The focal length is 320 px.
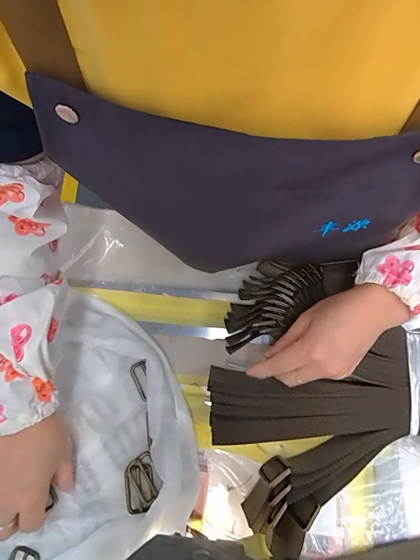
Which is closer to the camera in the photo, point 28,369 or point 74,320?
point 28,369

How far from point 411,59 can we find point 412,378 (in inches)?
11.53

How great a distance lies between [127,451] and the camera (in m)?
0.348

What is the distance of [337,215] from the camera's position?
0.211m

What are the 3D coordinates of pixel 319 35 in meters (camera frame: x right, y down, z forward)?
(0.050, -0.110, 0.142)

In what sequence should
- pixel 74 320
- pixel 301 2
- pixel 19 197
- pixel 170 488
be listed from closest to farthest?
pixel 301 2, pixel 19 197, pixel 170 488, pixel 74 320

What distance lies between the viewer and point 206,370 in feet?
1.209

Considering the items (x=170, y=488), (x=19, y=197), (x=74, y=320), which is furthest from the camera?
(x=74, y=320)

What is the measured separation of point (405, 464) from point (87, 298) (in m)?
0.395

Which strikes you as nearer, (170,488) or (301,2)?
(301,2)

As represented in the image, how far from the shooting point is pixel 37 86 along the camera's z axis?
0.546 feet

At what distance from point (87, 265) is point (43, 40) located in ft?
0.885

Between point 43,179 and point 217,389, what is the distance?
25.6 cm

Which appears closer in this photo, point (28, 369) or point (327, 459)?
point (28, 369)

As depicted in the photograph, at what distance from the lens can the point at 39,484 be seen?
0.282m

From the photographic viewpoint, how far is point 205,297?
0.389m

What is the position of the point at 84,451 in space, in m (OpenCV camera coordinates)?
(-0.135, 0.184, 0.348)

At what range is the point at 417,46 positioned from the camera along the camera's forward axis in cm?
14.5

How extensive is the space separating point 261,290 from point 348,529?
0.261 m

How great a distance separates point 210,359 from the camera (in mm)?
373

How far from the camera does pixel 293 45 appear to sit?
0.474 feet

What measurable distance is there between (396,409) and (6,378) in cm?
36.2

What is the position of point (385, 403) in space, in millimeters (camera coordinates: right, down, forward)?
(180, 126, 324)
